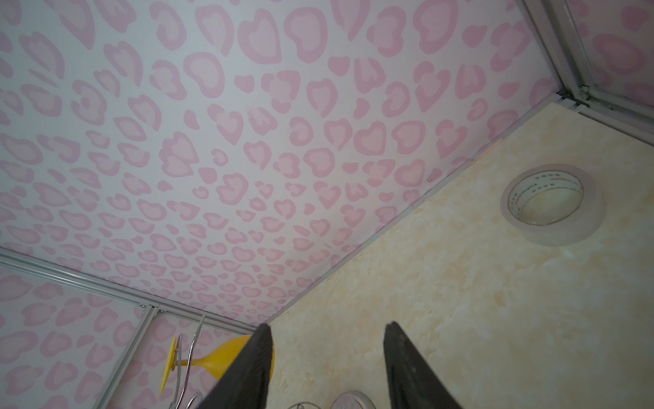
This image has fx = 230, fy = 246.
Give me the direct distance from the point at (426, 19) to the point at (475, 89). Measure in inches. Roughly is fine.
Approximately 6 inches.
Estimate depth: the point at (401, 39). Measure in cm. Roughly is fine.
Roughly 38 centimetres.
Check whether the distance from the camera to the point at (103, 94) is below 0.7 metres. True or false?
True.
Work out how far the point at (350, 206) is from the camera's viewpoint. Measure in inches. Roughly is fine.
It's roughly 23 inches from the lens.
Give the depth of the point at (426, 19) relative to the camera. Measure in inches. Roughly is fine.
About 14 inches.
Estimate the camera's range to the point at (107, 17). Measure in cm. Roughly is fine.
37 centimetres or so.
